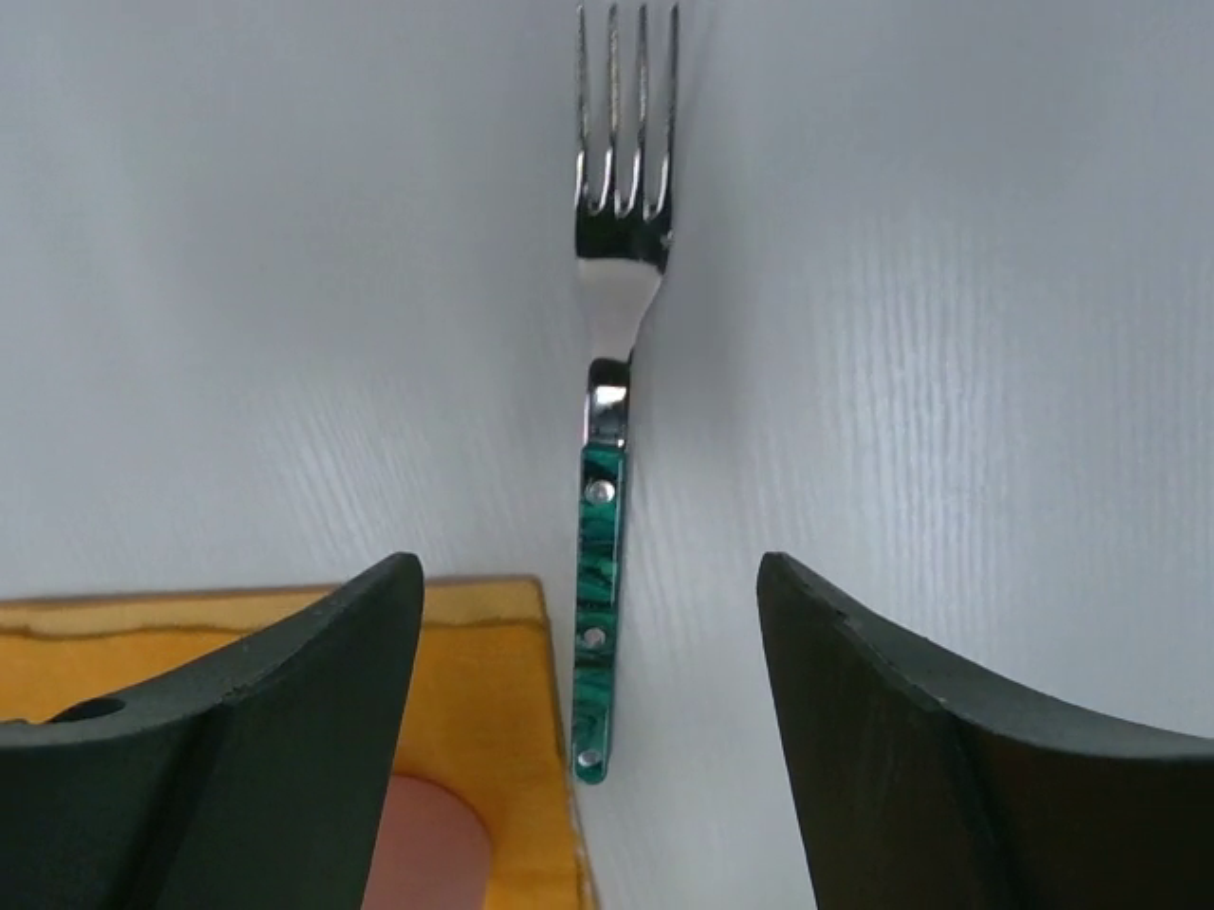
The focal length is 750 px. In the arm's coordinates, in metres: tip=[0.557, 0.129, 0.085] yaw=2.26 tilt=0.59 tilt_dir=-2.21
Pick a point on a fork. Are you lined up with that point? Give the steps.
Fork: pixel (604, 569)
Where the gripper would land: (621, 480)
Gap right in the picture ≈ -0.004 m
Gap up in the picture ≈ -0.027 m
Picture right, in the arm's axes = (cos(yaw), sin(yaw)) = (cos(2.26), sin(2.26)) = (-0.636, 0.772)
Picture up, in the arm's axes = (-sin(yaw), cos(yaw)) = (-0.772, -0.636)
Move = gap right * picture right + gap up * picture up = -0.004 * (-0.636, 0.772) + (-0.027) * (-0.772, -0.636) = (0.023, 0.014) m
Goal = tip + move = (0.557, 0.129) + (0.023, 0.014) = (0.580, 0.143) m
Length of the move = sqrt(0.023^2 + 0.014^2) = 0.027 m
Lined up (within 0.02 m)? 0.027 >= 0.02, so no
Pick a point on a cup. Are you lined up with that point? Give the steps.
Cup: pixel (429, 835)
Where the gripper would land: (621, 480)
Gap right in the picture ≈ -0.057 m
Gap up in the picture ≈ -0.118 m
Picture right, in the arm's axes = (cos(yaw), sin(yaw)) = (cos(2.26), sin(2.26)) = (-0.636, 0.772)
Picture up, in the arm's axes = (-sin(yaw), cos(yaw)) = (-0.772, -0.636)
Move = gap right * picture right + gap up * picture up = -0.057 * (-0.636, 0.772) + (-0.118) * (-0.772, -0.636) = (0.127, 0.031) m
Goal = tip + move = (0.557, 0.129) + (0.127, 0.031) = (0.684, 0.160) m
Length of the move = sqrt(0.127^2 + 0.031^2) = 0.131 m
Lined up (within 0.02 m)? 0.131 >= 0.02, so no
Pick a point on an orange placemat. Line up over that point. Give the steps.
Orange placemat: pixel (465, 692)
Where the gripper would land: (621, 480)
Gap right in the picture ≈ -0.049 m
Gap up in the picture ≈ -0.077 m
Picture right, in the arm's axes = (cos(yaw), sin(yaw)) = (cos(2.26), sin(2.26)) = (-0.636, 0.772)
Picture up, in the arm's axes = (-sin(yaw), cos(yaw)) = (-0.772, -0.636)
Move = gap right * picture right + gap up * picture up = -0.049 * (-0.636, 0.772) + (-0.077) * (-0.772, -0.636) = (0.091, 0.011) m
Goal = tip + move = (0.557, 0.129) + (0.091, 0.011) = (0.648, 0.140) m
Length of the move = sqrt(0.091^2 + 0.011^2) = 0.092 m
Lined up before moving (within 0.02 m)? 0.092 >= 0.02, so no
